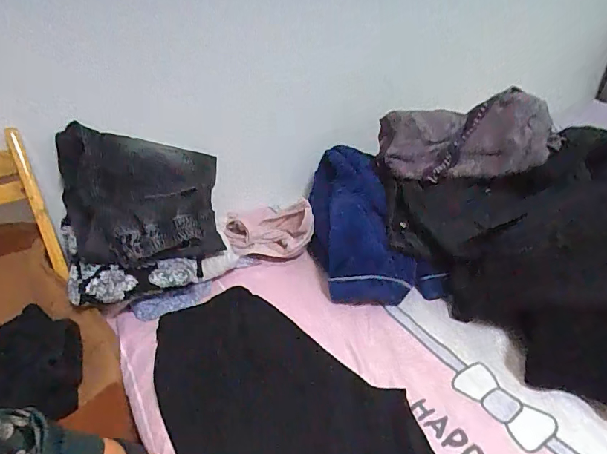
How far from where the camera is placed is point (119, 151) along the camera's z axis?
0.831m

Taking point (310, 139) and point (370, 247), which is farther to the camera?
point (310, 139)

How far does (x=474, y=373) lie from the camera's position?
0.649 metres

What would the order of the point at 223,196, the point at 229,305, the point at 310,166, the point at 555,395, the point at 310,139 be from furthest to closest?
the point at 223,196
the point at 310,166
the point at 310,139
the point at 229,305
the point at 555,395

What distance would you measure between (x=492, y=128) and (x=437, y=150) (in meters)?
0.115

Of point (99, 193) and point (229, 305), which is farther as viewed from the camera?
point (99, 193)

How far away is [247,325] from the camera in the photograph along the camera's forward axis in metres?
0.716

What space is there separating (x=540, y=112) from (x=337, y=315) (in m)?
0.522

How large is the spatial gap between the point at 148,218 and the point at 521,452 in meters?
0.698

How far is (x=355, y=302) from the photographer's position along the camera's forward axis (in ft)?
2.601

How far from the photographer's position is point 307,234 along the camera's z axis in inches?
36.00

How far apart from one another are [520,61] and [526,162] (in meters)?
0.670

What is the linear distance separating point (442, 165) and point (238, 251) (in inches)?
18.52

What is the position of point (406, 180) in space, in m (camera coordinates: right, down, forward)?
(0.225, -0.102, 0.911)

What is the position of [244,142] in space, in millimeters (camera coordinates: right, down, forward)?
(-134, -194, 946)

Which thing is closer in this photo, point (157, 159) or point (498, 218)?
point (498, 218)

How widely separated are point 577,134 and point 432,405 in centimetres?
54.5

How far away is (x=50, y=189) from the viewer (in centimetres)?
83.5

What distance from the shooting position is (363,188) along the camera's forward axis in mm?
947

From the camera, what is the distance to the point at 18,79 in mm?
799

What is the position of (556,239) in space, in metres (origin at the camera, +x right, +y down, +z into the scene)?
(0.418, 0.022, 0.685)

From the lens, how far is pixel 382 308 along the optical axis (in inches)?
30.69

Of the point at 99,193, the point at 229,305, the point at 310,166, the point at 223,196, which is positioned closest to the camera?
the point at 229,305
